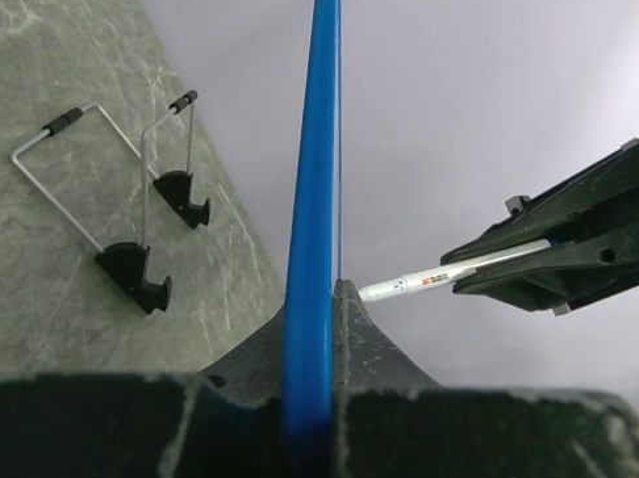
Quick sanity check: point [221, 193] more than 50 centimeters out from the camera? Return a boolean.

true

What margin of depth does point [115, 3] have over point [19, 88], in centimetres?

About 22.5 centimeters further away.

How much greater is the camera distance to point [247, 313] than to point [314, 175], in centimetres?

Just about 55.1 centimeters.

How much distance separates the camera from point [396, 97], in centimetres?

72.4 centimeters.

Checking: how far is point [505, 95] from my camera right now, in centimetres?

Its depth is about 69.0 centimeters.

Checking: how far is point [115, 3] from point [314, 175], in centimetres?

71.5 centimeters or so.

